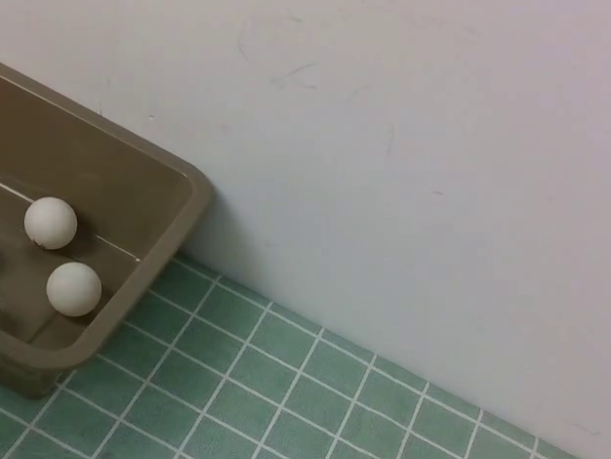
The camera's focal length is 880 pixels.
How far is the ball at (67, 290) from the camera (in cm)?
61.9
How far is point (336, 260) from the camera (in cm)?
67.7
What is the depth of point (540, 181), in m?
0.563
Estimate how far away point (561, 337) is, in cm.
64.1
